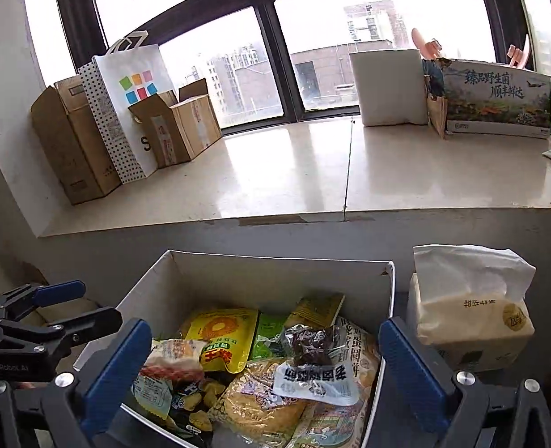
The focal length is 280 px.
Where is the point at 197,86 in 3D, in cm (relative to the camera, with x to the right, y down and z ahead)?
(-25.0, -46.1, 80.6)

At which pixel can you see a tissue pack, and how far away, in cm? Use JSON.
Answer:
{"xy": [473, 313], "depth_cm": 20.3}

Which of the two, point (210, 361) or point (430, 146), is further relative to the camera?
point (430, 146)

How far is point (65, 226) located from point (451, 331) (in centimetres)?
85.4

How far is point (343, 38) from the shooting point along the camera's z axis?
656 millimetres

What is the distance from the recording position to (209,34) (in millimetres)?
731

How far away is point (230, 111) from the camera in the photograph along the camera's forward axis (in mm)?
886

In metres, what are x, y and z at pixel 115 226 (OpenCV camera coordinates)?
(-0.312, 0.000, 0.473)

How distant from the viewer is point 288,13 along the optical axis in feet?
2.118

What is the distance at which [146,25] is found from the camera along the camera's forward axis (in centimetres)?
72.1

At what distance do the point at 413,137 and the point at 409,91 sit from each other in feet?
0.422

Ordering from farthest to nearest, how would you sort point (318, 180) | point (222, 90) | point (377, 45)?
1. point (222, 90)
2. point (377, 45)
3. point (318, 180)

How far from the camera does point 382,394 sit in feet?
0.779

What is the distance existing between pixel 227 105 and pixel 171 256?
0.685 metres

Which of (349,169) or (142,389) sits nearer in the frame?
(142,389)

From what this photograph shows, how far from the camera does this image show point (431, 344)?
0.203 m

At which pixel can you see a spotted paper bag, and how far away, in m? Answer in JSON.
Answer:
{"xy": [125, 107], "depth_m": 0.643}

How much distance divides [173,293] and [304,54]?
743mm

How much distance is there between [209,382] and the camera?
0.252m

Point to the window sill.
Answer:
[312,174]
